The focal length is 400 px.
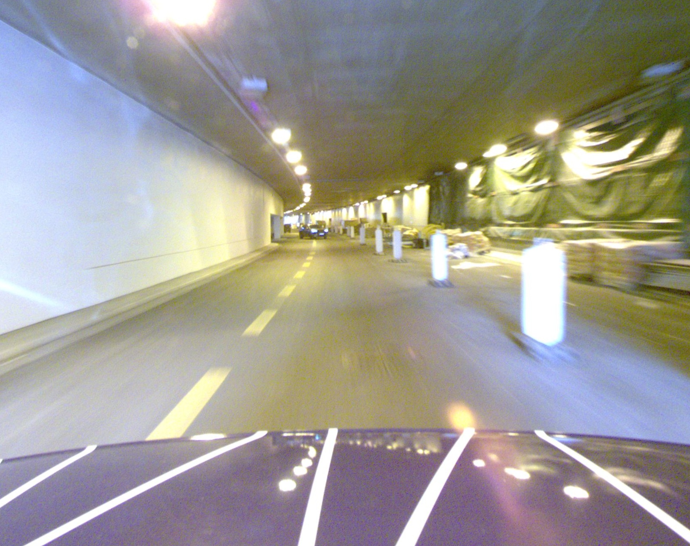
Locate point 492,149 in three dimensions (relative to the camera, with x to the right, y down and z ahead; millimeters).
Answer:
(5793, -4881, 15605)

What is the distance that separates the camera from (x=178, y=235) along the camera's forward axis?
1136 centimetres

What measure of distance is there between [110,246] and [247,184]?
12.9 meters

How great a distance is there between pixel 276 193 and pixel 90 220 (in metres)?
27.3

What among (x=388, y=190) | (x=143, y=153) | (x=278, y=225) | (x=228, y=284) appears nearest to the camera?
(x=143, y=153)

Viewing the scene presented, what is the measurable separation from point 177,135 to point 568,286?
10.9m

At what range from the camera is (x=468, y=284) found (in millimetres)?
10313

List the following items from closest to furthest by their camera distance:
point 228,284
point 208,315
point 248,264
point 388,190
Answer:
1. point 208,315
2. point 228,284
3. point 248,264
4. point 388,190

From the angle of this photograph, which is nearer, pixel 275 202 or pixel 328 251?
pixel 328 251

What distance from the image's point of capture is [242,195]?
1915 centimetres

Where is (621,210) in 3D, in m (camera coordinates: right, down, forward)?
(6.95, -1.59, 10.24)

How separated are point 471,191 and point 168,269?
51.7ft

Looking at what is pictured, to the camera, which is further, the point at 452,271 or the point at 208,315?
the point at 452,271

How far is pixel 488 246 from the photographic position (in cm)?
1728

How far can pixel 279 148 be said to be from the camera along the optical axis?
46.6ft

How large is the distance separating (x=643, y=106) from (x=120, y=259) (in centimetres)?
1223

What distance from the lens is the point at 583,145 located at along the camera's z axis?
36.9 ft

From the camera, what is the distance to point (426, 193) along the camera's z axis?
30.1m

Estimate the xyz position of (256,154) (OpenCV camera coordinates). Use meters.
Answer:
(-3.48, -4.64, 15.29)

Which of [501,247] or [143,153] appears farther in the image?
[501,247]

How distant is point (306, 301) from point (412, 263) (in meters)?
7.80

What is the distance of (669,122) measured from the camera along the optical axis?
8568 mm

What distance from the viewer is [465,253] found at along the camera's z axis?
1602cm
